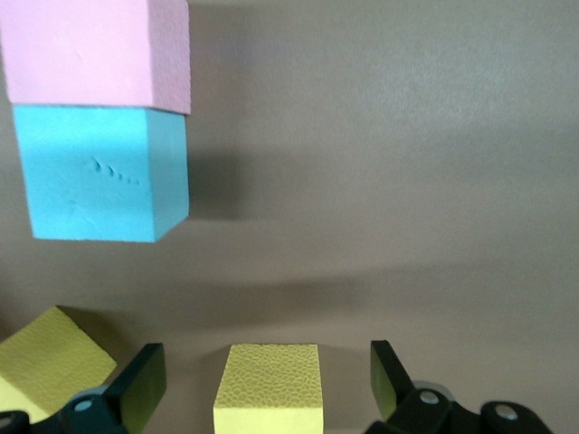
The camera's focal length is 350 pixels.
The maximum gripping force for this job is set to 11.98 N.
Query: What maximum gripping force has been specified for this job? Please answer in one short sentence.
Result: The maximum gripping force is 11.98 N.
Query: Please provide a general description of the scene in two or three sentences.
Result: Several coloured foam-like blocks rest on a plain greyish-brown surface, with a pinkish-purple block and a blue block touching at the upper left and two yellow blocks near the bottom. Two dark gripper fingers extend into view from the lower edge, one on either side of a yellow block.
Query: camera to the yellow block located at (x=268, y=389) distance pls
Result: 205mm.
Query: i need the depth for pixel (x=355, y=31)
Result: 195mm.
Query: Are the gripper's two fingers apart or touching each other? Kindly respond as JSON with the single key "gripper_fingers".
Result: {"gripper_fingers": "apart"}
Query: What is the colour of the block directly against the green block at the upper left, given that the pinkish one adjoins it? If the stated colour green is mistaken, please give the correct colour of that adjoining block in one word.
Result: Blue
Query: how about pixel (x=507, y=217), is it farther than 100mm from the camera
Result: Yep.
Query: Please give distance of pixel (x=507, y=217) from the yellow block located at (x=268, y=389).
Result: 182mm.
